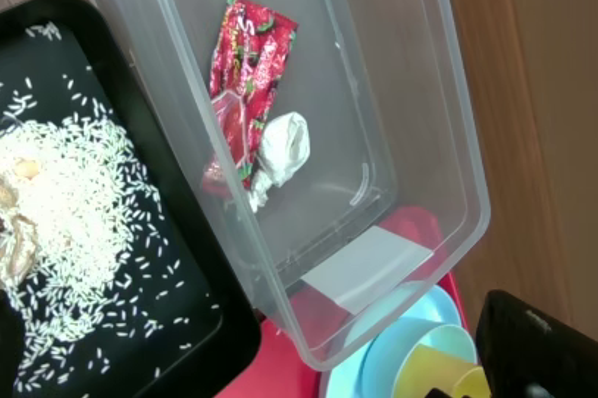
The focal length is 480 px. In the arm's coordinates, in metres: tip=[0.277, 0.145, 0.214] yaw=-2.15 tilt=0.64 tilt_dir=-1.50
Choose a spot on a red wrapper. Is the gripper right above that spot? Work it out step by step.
Red wrapper: pixel (257, 30)
Spot straight below the gripper: (60, 172)
Error right in the image ≈ 0.133 m
Error up in the image ≈ 0.096 m
Image right, in the arm's axes = (cos(yaw), sin(yaw)) = (cos(-2.15), sin(-2.15)) = (-0.547, -0.837)
Image up, in the arm's axes = (-sin(yaw), cos(yaw)) = (0.837, -0.547)
Move = error right · image right + error up · image up = 0.133 · (-0.547, -0.837) + 0.096 · (0.837, -0.547) = (0.008, -0.164) m
Goal = tip + move = (0.277, 0.145) + (0.008, -0.164) = (0.285, -0.019) m
Length of the move = √(0.008² + (-0.164)²) = 0.164 m
Lined up (within 0.02 m)? 0.164 ≥ 0.02, so no
